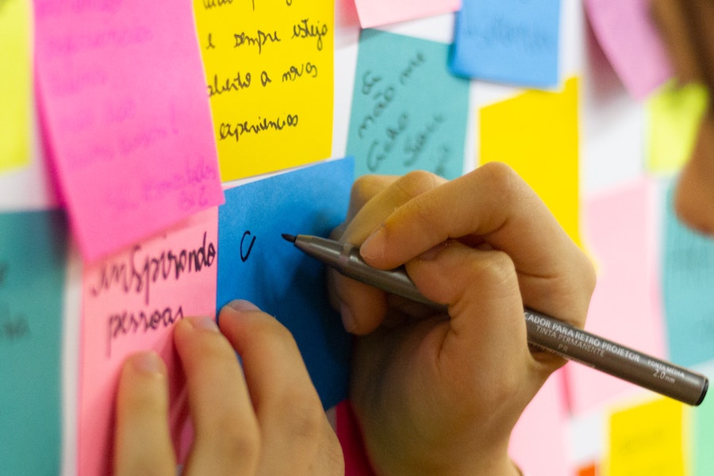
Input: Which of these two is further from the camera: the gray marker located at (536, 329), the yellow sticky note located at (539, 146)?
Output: The yellow sticky note
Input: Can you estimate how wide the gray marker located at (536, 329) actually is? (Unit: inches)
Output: 0.4 in
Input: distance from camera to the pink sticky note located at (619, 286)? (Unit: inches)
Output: 19.7 in
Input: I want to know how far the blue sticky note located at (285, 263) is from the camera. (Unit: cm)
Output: 35.3 cm
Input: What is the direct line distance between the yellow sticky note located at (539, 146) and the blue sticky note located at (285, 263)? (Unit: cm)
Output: 14.7 cm
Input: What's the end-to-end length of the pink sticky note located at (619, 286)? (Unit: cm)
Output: 10.3 cm
